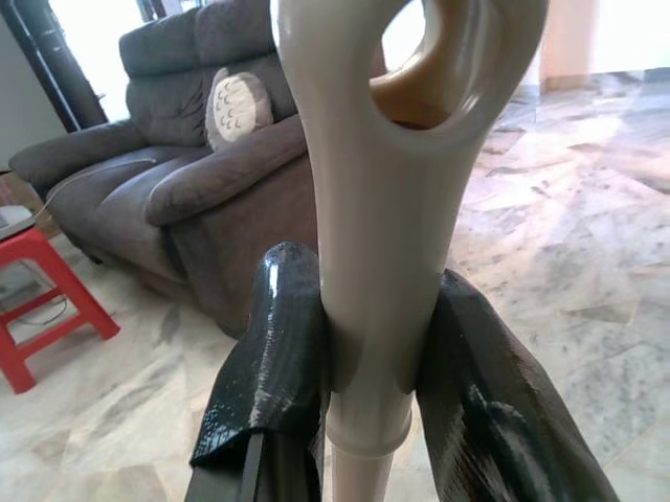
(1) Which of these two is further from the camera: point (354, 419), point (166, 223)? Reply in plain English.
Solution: I'd go with point (166, 223).
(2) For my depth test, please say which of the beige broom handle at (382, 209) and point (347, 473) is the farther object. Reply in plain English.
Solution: Probably point (347, 473).
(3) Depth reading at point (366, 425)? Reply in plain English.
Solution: Roughly 3.7 inches.
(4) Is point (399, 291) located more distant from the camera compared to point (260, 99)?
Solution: No
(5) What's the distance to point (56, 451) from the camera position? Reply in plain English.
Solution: Maybe 41.9 inches.
